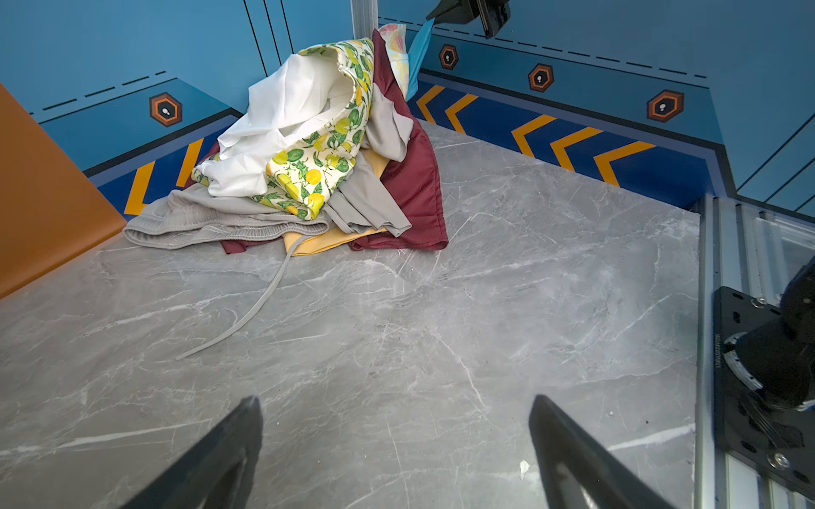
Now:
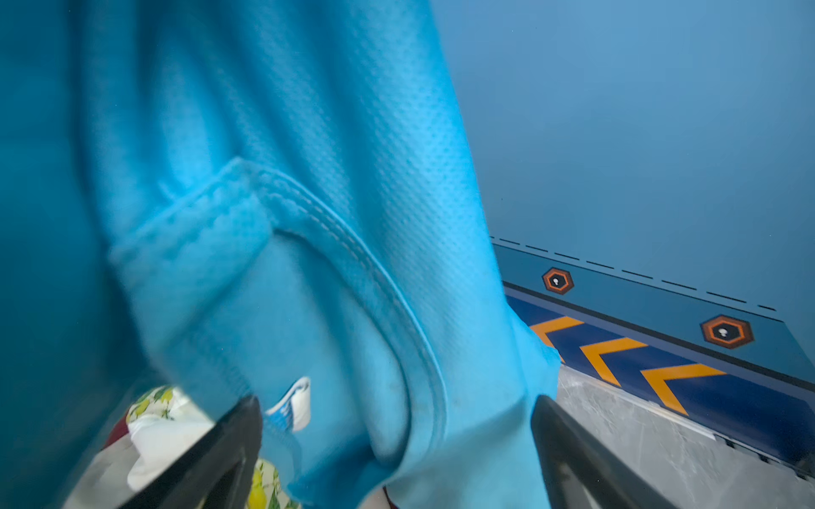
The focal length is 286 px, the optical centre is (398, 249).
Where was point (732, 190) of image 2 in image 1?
out of view
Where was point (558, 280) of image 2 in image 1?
[541, 77]
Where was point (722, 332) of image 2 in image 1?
[662, 107]
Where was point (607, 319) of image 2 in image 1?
[576, 111]
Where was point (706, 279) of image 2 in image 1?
[662, 55]
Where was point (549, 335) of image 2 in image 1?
[527, 136]
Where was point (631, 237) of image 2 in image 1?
[610, 18]
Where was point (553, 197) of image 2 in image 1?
out of view
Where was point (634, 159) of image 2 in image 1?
out of view
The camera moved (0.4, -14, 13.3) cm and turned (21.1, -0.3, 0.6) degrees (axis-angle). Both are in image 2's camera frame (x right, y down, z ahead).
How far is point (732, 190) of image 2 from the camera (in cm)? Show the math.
In image 1: out of view, so can't triangulate
Depth by eye ≈ 31.8 cm
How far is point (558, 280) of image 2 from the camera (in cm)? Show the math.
In image 1: (541, 77)
Lens distortion: small, but non-square pixels can throw off triangulation
Depth by eye ≈ 47.1 cm
